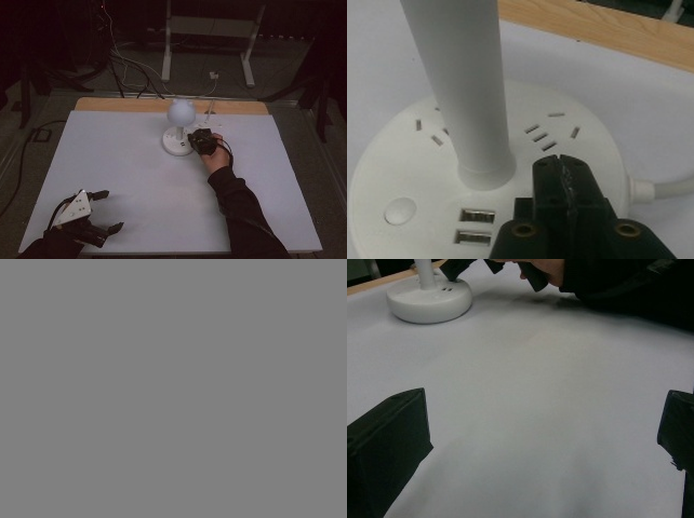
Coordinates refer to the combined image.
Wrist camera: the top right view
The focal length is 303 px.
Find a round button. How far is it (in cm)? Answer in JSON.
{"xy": [400, 211], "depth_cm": 11.6}
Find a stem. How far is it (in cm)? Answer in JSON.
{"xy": [460, 84], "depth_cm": 8.3}
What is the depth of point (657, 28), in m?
0.276
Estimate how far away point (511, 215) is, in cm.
11.1
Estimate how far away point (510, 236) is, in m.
0.072
